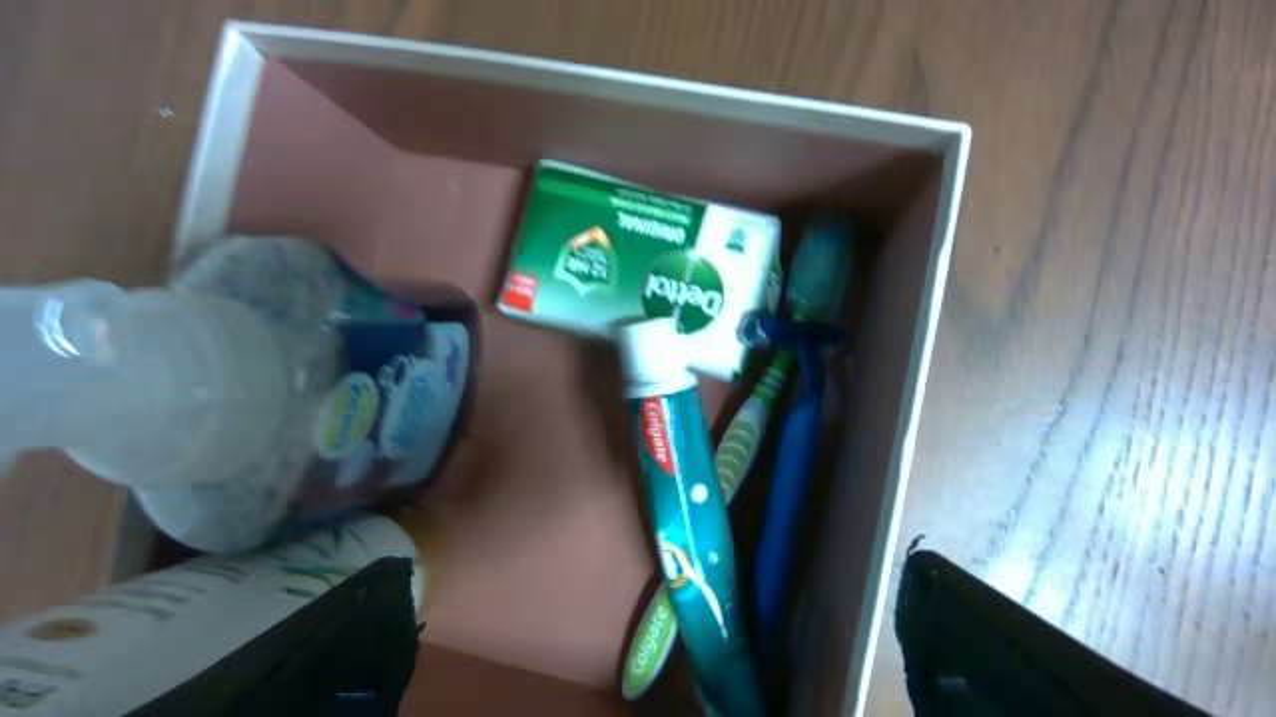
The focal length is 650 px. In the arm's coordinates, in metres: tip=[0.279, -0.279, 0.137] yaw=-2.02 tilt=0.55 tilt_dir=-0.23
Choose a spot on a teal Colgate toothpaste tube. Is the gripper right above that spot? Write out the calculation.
Teal Colgate toothpaste tube: at (674, 449)
Spot straight below the gripper: (685, 496)
Offset right in the image ~ -0.004 m
Offset up in the image ~ 0.015 m
Image right, in the arm's axes = (cos(yaw), sin(yaw)) = (cos(-2.02), sin(-2.02)) = (-0.434, -0.901)
Image up, in the arm's axes = (-sin(yaw), cos(yaw)) = (0.901, -0.434)
Move = offset right * image right + offset up * image up = -0.004 * (-0.434, -0.901) + 0.015 * (0.901, -0.434) = (0.015, -0.003) m
Goal = tip + move = (0.279, -0.279) + (0.015, -0.003) = (0.294, -0.282) m
Distance to move = sqrt(0.015**2 + (-0.003)**2) = 0.015 m
Lined up (within 0.02 m)? 0.015 < 0.02, so yes
